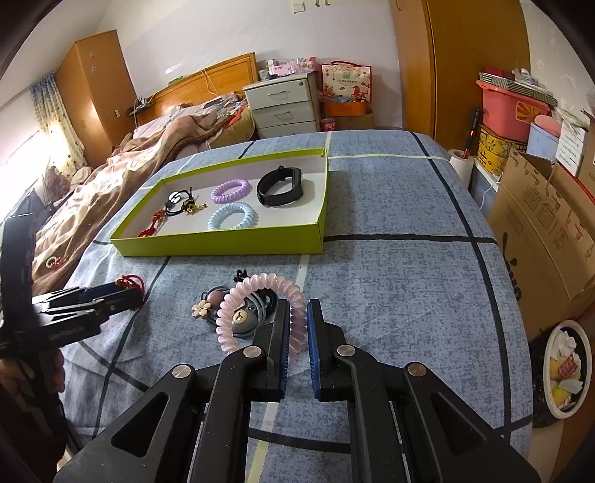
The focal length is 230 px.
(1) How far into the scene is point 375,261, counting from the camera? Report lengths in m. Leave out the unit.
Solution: 0.173
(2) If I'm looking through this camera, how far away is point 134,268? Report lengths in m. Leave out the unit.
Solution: 0.229
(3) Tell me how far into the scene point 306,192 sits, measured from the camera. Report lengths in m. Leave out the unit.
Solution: 0.257
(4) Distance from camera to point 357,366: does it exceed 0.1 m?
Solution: no
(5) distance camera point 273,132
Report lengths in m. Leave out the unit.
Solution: 1.316
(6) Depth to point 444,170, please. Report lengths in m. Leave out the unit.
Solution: 0.245
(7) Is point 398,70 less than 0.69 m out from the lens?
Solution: no
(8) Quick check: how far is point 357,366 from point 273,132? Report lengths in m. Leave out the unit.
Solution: 1.481
